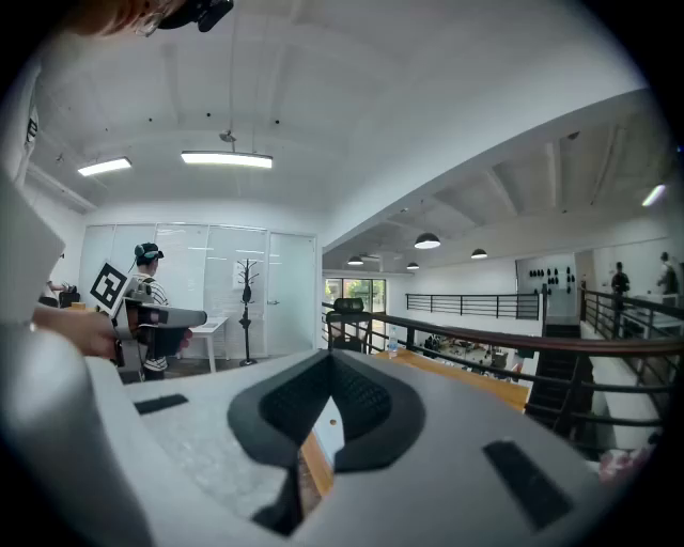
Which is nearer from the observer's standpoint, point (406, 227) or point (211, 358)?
point (211, 358)

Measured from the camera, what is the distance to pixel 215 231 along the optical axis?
239.1cm

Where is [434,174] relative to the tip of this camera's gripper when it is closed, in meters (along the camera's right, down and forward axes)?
(0.804, -0.836, 0.948)

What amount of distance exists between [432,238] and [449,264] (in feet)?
13.21

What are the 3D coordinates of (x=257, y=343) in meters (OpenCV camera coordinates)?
(-1.399, 1.283, 2.602)

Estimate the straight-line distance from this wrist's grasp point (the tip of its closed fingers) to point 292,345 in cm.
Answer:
322.2

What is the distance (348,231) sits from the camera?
2370 mm

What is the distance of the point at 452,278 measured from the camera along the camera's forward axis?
5762 millimetres

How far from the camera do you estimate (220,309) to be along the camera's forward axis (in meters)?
2.35

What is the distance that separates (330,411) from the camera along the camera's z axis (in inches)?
22.21

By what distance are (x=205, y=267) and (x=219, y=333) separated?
1.14 metres

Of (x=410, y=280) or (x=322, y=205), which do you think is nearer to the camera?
(x=322, y=205)

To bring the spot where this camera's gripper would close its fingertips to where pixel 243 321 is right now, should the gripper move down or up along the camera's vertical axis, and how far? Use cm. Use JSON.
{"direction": "down", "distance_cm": 69.1}

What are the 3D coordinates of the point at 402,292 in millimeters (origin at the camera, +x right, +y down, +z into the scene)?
(3348, 992, 7618)

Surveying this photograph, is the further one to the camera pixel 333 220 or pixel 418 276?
pixel 418 276

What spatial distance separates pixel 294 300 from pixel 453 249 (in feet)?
20.13

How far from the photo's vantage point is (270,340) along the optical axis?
8.992 ft

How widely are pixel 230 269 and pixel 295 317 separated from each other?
146.8cm

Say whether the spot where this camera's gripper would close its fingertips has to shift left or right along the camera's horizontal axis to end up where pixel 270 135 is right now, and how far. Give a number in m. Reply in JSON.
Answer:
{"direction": "left", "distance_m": 0.951}

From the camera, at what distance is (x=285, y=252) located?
9.755ft

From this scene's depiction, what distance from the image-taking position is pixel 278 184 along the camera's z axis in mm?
2899

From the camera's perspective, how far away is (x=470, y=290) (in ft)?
16.72

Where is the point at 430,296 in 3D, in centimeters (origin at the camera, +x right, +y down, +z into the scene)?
(428.0, 109.0, 658.8)

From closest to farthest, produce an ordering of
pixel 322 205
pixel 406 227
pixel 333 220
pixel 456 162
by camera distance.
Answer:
pixel 456 162
pixel 333 220
pixel 322 205
pixel 406 227

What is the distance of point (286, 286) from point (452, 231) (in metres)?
5.95

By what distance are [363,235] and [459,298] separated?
460.6 centimetres

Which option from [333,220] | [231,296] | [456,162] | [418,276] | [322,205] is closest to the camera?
[456,162]
